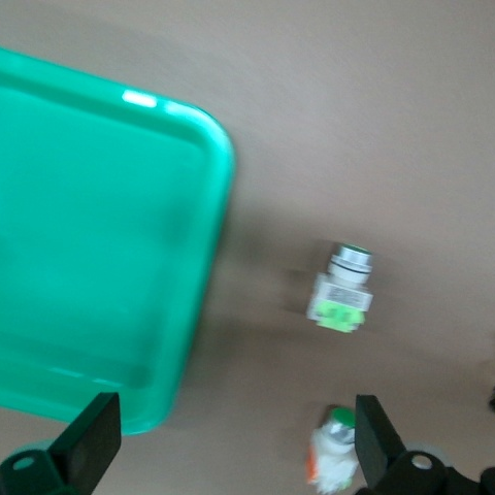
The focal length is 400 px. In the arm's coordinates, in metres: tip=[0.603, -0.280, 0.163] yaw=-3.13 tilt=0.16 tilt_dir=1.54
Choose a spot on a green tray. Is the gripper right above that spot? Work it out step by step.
Green tray: pixel (80, 186)
Where the gripper would land: (252, 277)
Error right in the image: about -0.132 m
Error up in the image: about 0.076 m
Image right, in the arm's axes = (cos(yaw), sin(yaw)) = (cos(-3.13), sin(-3.13)) = (-1.000, -0.012)
Image up, in the arm's axes = (-sin(yaw), cos(yaw)) = (0.012, -1.000)
Move = error right * image right + error up * image up = -0.132 * (-1.000, -0.012) + 0.076 * (0.012, -1.000) = (0.133, -0.074) m
Target = tip + move = (0.603, -0.280) + (0.133, -0.074) = (0.736, -0.354) m
Length of the move = sqrt(0.133^2 + (-0.074)^2) = 0.152 m
Lined up (within 0.02 m)? 0.152 >= 0.02, so no
